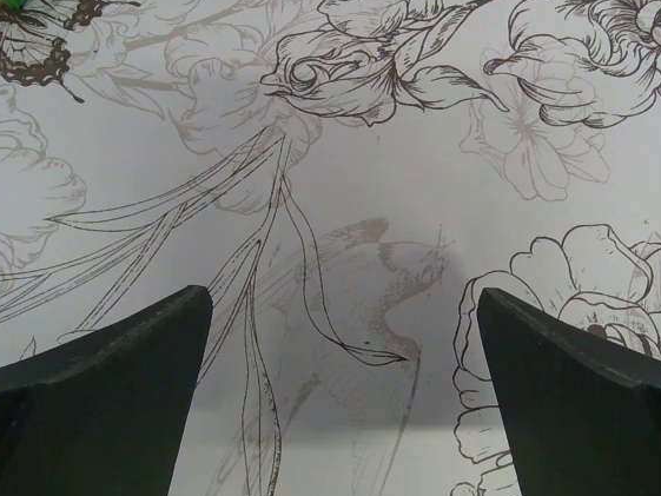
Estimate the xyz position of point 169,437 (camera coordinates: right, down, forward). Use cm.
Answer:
(-4.1, 4.9, 12.0)

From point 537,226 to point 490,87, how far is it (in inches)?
2.21

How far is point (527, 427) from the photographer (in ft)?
0.36

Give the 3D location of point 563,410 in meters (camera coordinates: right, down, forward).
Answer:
(0.046, 0.032, 0.090)

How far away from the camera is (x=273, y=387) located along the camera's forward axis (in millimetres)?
162

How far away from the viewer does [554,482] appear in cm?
9.5

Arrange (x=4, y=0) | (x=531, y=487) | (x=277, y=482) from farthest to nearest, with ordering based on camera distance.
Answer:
(x=4, y=0)
(x=277, y=482)
(x=531, y=487)

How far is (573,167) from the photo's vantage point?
0.17 meters

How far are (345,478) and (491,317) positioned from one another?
0.244 feet

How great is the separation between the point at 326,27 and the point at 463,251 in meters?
0.10

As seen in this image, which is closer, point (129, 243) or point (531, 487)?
point (531, 487)

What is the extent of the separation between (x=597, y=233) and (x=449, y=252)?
5.5cm

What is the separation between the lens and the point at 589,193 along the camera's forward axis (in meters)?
0.17

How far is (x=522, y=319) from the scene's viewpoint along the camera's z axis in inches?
4.34

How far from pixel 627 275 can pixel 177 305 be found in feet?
0.50

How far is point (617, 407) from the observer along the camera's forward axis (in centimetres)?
7.1

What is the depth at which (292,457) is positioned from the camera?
15.8 cm

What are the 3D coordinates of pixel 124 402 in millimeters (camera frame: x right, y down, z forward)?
(-43, 32, 97)

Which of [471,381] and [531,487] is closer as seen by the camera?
[531,487]

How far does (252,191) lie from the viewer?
0.17m

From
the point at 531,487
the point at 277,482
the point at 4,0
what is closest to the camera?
the point at 531,487

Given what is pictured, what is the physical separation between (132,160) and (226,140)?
3.7 cm

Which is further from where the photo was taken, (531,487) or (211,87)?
(211,87)
